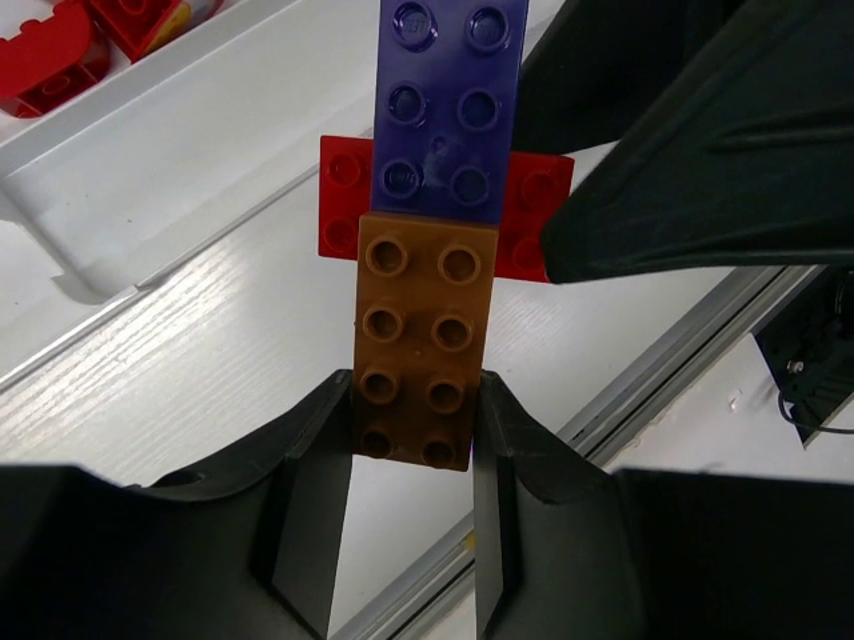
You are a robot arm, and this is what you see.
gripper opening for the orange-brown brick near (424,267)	3.0 cm
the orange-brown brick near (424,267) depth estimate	11.9 cm
